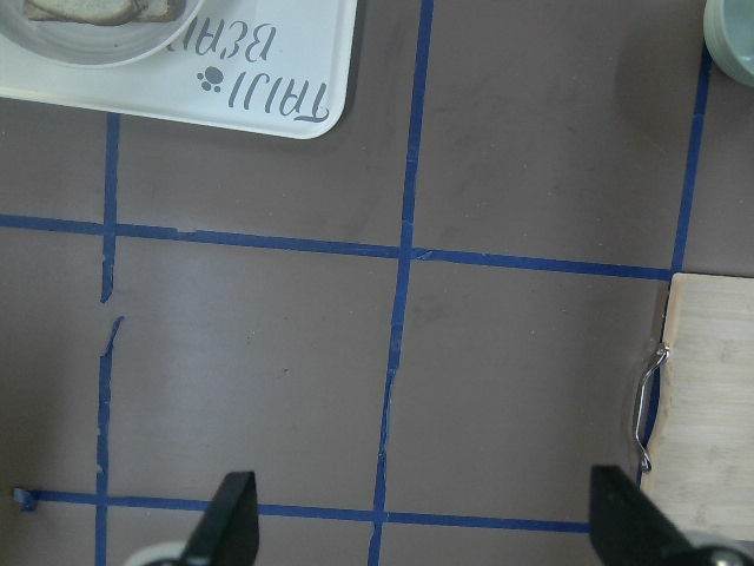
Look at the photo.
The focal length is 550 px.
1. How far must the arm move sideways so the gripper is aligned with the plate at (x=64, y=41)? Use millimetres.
left: 258 millimetres
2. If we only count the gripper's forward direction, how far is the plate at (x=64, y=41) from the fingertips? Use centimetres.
approx. 29 centimetres
